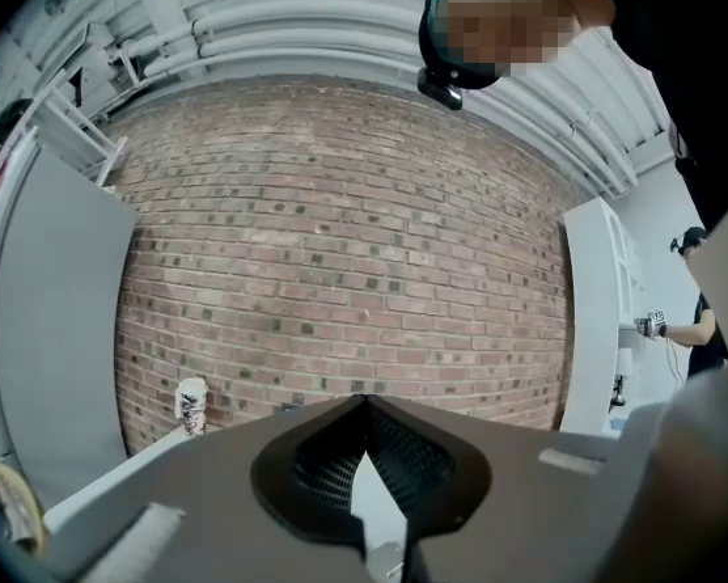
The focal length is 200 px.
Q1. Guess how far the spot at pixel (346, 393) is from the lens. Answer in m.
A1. 0.584 m.

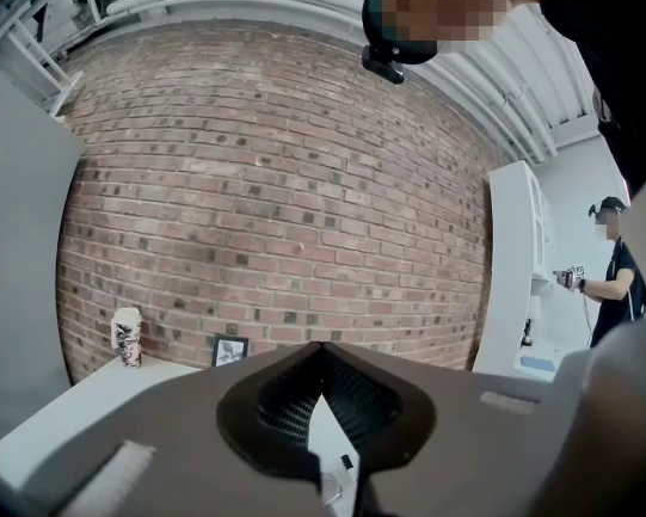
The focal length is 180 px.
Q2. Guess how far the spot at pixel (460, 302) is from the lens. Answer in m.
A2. 0.814 m.

